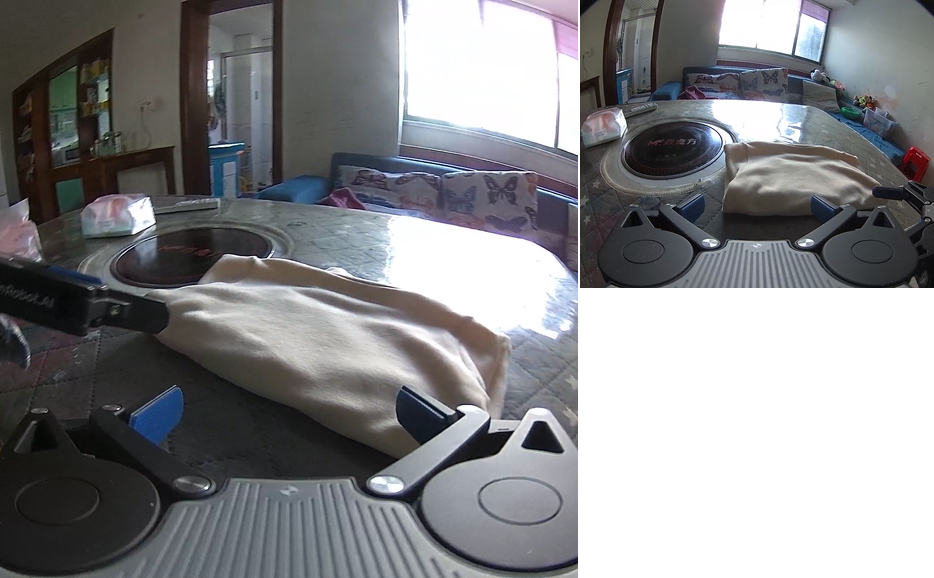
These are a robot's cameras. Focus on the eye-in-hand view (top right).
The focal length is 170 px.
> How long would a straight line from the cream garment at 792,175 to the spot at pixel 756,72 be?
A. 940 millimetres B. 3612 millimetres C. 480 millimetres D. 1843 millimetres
D
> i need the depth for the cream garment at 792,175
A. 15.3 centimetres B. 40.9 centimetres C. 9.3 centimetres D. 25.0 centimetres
D
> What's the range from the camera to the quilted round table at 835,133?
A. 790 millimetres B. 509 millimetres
B
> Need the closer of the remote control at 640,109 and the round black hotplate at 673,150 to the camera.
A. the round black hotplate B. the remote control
A
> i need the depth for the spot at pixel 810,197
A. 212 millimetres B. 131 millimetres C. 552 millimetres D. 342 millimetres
A
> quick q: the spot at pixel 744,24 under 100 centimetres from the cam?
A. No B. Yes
A
